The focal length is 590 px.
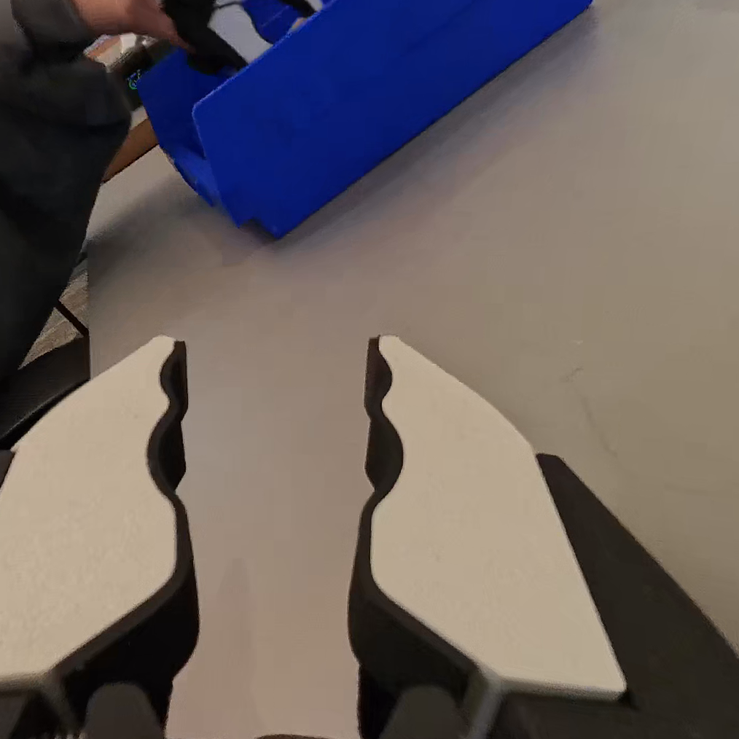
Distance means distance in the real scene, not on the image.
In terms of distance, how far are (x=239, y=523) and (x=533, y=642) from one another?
0.19 metres

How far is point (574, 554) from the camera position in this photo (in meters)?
0.08

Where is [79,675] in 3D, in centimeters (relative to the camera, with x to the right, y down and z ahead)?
(-3.1, 3.3, 5.8)

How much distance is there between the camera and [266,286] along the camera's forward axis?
36.2 centimetres

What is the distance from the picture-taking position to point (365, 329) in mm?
292

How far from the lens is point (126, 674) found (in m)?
0.06

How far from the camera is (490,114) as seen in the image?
1.273 ft

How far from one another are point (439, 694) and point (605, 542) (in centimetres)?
3.4

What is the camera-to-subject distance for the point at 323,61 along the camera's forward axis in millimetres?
345

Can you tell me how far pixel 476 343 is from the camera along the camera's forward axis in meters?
0.26

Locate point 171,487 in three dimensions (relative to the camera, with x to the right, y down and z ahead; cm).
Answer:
(-3.6, 2.1, 9.9)

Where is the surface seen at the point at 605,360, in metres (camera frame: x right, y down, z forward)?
(0.081, -0.002, 0.225)

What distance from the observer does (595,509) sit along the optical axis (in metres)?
0.09

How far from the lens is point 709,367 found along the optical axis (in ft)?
0.68
